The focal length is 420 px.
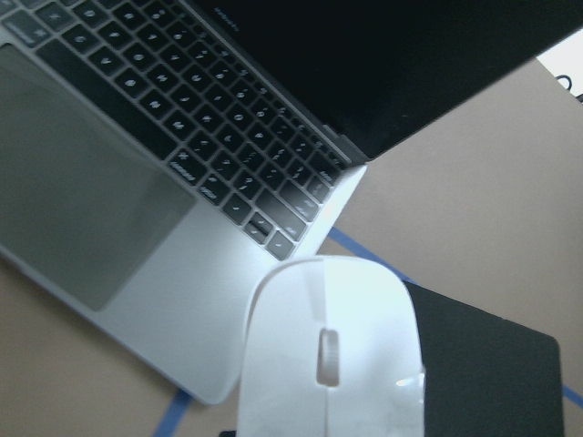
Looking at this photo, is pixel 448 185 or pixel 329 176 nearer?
pixel 329 176

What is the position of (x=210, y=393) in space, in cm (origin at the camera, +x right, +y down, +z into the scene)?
(-4.4, 9.6, 23.3)

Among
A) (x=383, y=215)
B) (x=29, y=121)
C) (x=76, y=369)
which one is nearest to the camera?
(x=76, y=369)

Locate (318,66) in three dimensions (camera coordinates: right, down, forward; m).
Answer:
(0.018, -0.103, 0.283)

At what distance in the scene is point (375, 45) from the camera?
0.246m

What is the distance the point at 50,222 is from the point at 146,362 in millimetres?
89

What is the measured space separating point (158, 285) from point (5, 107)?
12.7 cm

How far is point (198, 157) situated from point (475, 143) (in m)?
0.328

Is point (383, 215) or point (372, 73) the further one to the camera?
point (383, 215)

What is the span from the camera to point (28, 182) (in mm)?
223

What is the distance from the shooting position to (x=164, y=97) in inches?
10.80

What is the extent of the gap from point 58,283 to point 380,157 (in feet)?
0.898

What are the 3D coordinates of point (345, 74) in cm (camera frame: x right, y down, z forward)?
(3.5, -9.6, 27.6)

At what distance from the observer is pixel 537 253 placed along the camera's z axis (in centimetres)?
44.8

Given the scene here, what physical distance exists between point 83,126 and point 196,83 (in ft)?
0.267

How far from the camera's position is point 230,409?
24.2 centimetres

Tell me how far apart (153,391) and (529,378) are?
1.071ft

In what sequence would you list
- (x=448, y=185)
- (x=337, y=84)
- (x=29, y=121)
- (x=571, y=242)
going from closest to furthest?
(x=29, y=121) → (x=337, y=84) → (x=448, y=185) → (x=571, y=242)

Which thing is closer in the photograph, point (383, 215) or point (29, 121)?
point (29, 121)

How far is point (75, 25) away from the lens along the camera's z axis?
261 mm

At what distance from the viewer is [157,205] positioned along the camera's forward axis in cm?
24.9

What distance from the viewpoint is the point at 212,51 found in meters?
0.305

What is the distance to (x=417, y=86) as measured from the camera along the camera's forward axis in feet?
0.833
